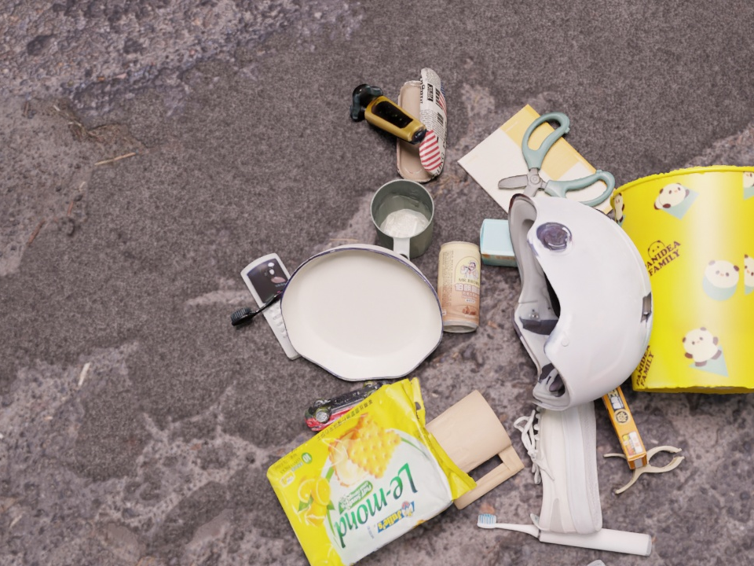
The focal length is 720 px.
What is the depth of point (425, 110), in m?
1.001
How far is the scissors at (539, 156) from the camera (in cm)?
105.2
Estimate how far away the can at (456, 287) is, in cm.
98.7
